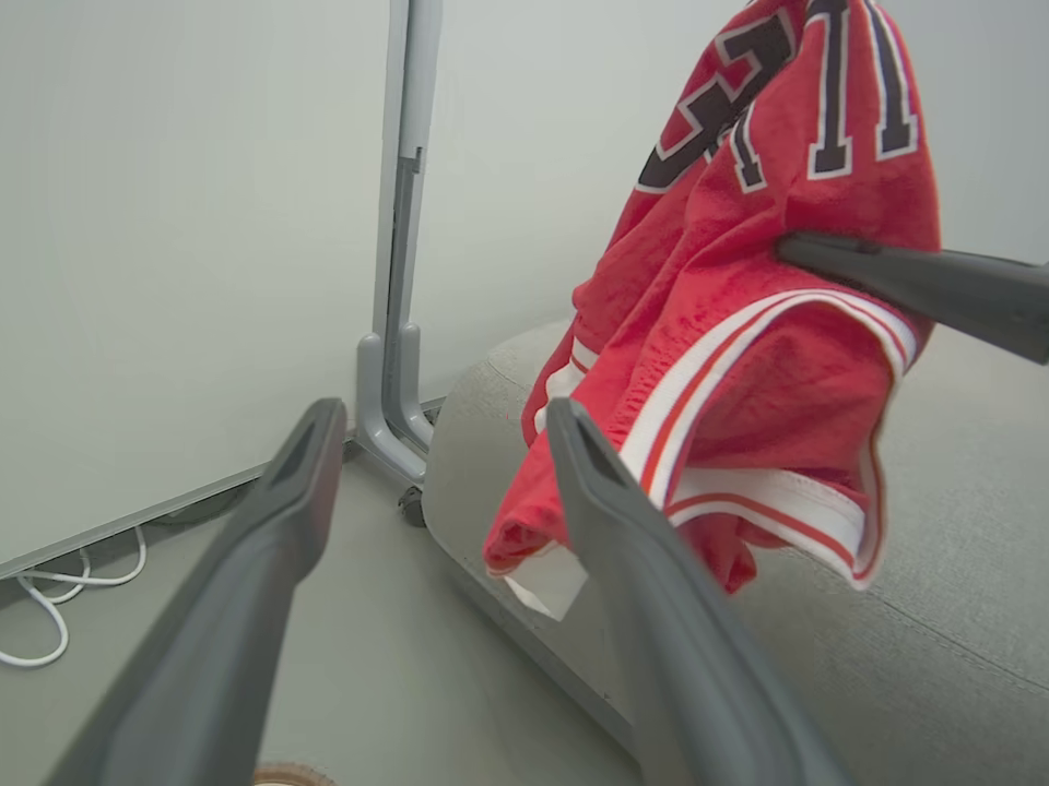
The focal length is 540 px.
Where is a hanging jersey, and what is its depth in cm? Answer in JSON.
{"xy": [749, 329], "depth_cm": 15.8}
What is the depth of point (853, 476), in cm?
16.7
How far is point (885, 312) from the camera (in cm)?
15.6
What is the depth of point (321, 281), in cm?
69.4
